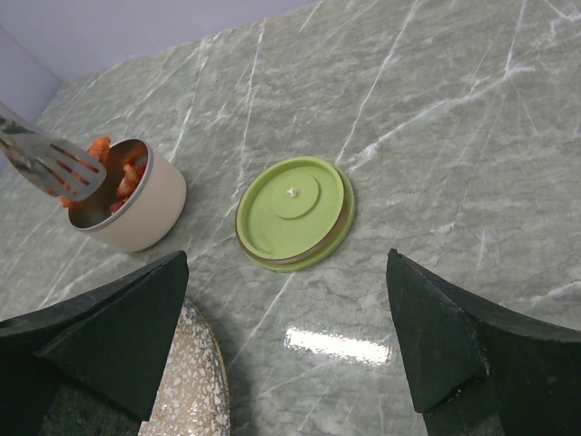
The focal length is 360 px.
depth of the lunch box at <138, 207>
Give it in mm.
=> 343 mm from the camera.
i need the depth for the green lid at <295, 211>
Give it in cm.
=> That's 31.4 cm.
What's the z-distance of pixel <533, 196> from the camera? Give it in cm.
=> Looks like 24.8 cm.
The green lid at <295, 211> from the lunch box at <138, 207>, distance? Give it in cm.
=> They're about 15.4 cm apart.
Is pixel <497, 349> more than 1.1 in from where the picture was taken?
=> yes
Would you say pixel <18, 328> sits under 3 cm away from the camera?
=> no
